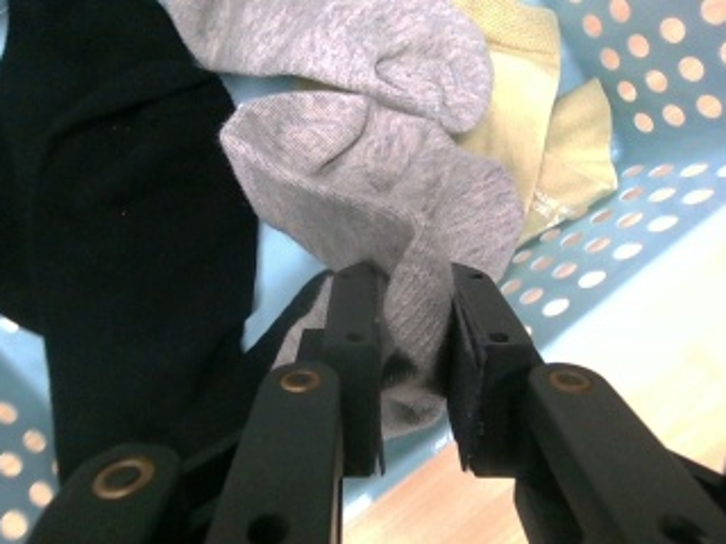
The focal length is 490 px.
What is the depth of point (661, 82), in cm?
18.3
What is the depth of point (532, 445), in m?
0.073
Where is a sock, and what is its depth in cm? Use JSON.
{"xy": [398, 51], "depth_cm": 17.5}
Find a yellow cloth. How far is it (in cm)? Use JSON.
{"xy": [543, 137], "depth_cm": 19.3}
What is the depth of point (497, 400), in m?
0.078
